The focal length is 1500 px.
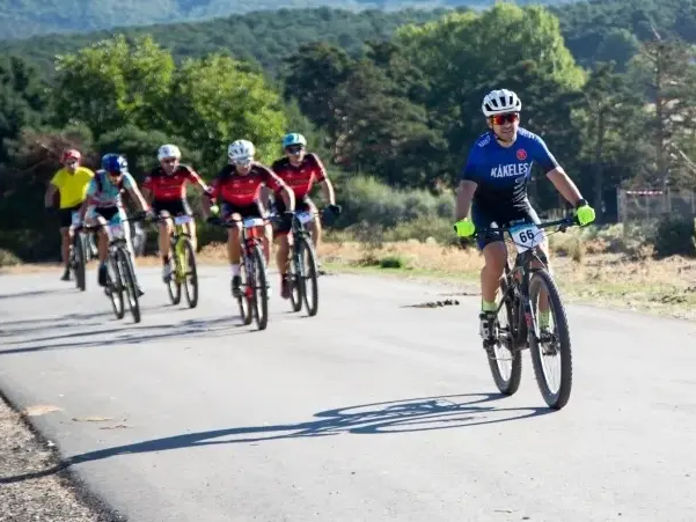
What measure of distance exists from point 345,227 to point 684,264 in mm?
43572

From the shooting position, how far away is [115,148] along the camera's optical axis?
66.9m

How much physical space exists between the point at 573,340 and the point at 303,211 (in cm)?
450

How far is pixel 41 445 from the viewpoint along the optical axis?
871cm

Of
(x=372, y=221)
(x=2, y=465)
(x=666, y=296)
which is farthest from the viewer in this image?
(x=372, y=221)

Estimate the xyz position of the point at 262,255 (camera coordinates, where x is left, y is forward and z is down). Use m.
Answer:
(0.84, 14.66, -0.06)

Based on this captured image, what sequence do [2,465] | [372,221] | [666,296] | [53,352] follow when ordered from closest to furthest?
[2,465], [53,352], [666,296], [372,221]

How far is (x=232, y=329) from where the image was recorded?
14.8m

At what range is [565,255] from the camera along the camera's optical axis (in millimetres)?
44848

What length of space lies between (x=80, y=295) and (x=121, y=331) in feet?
16.7

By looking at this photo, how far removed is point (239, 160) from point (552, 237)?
117 feet

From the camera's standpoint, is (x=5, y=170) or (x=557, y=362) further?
(x=5, y=170)

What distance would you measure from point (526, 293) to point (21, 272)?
21861 mm

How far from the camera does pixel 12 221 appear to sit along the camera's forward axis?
67.8 m

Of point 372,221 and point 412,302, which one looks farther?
point 372,221

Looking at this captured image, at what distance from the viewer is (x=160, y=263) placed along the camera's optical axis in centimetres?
3201

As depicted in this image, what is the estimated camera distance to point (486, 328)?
9567mm

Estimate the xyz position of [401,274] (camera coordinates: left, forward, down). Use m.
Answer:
(-0.83, 23.49, 0.22)

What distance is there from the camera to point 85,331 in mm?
15564

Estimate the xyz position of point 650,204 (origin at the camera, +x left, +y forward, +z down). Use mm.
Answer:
(-11612, 57720, -2180)

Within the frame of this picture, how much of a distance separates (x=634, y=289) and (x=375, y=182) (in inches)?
2393

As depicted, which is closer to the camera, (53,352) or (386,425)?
(386,425)

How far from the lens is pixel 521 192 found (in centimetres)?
931
